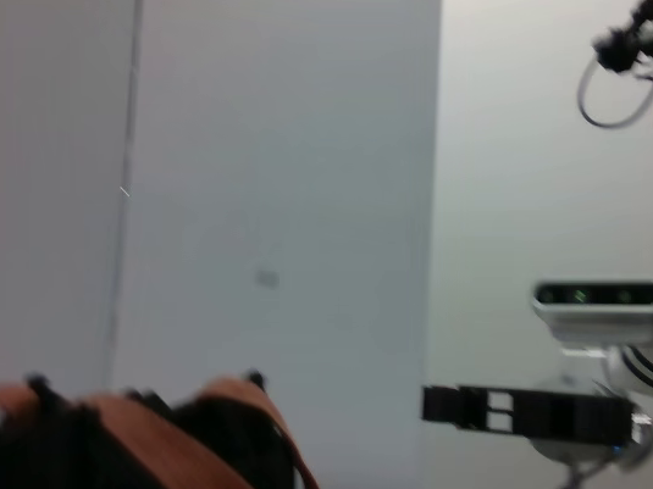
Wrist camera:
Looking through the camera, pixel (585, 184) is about 179.8 centimeters away.
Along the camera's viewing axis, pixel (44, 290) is 74.5 centimeters out.
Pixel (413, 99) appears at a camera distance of 82.6 centimeters.
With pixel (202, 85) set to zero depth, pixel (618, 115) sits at 95.5 centimeters.
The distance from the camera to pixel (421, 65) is 82.8 centimeters.
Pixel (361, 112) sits 83.2 centimeters from the camera.
